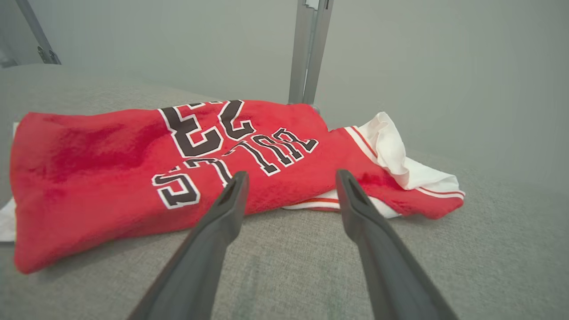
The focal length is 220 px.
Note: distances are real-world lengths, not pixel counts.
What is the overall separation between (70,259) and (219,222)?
13.7cm

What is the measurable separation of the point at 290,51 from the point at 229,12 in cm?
16.0

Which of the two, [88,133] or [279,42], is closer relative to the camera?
[88,133]

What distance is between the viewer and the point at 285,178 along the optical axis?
0.584 feet

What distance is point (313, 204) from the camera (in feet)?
0.599

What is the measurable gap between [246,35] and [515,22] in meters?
0.507

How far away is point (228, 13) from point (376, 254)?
56.3 cm

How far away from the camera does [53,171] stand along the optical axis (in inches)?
6.11

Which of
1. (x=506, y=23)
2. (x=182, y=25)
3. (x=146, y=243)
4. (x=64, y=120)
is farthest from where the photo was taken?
(x=182, y=25)

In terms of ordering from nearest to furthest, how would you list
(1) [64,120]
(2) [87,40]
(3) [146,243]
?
(3) [146,243] < (1) [64,120] < (2) [87,40]

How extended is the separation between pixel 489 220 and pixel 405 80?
1.136 ft

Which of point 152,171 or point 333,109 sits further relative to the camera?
point 333,109

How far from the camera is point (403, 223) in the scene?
185 millimetres

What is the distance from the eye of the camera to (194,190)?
6.27 inches

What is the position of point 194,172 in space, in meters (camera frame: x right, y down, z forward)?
(-0.071, 0.010, 0.173)

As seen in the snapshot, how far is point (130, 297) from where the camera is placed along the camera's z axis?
0.126m

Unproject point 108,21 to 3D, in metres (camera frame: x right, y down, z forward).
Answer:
(-0.486, -0.385, 0.578)

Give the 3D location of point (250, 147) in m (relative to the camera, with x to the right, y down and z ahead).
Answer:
(-0.031, -0.012, 0.203)

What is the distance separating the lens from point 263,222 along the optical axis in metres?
0.171

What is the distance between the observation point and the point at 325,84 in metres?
0.513

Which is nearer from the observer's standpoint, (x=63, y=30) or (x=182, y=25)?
(x=182, y=25)

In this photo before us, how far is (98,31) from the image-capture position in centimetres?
60.8

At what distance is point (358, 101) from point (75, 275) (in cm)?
53.2
